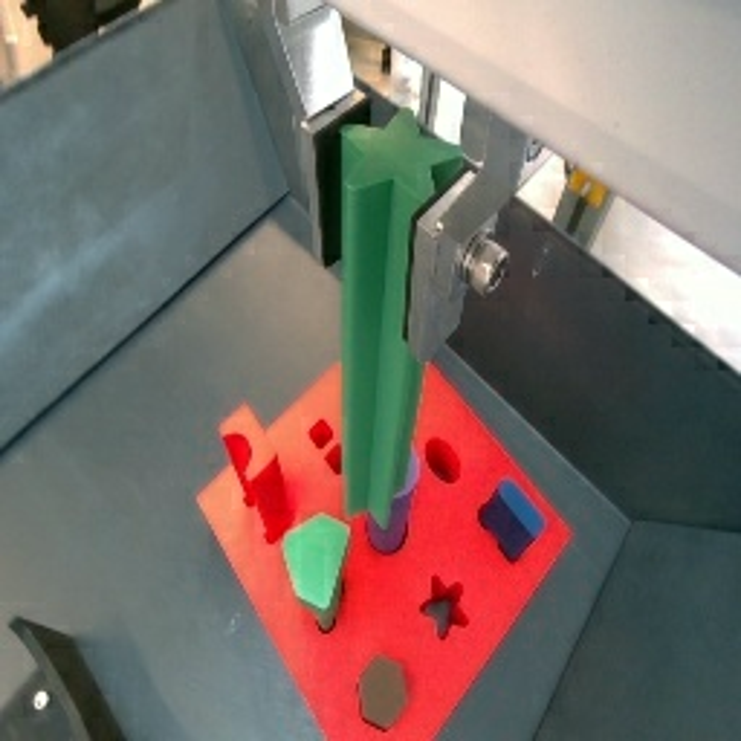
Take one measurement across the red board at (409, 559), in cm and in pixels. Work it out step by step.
True span ≈ 24.2 cm
Edges: (269, 635), (536, 491)
Apparent span = √((536 − 269)² + (635 − 491)²) = 303 px
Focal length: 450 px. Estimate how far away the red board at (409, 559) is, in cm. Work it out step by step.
Distance = focal length × true span / apparent span = 450 × 24.2 / 303 = 35.9 cm
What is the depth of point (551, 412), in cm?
45.4
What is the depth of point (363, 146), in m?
0.127
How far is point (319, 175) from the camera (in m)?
0.134
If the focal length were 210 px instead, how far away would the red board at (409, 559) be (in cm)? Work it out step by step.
Distance = focal length × true span / apparent span = 210 × 24.2 / 303 = 16.8 cm
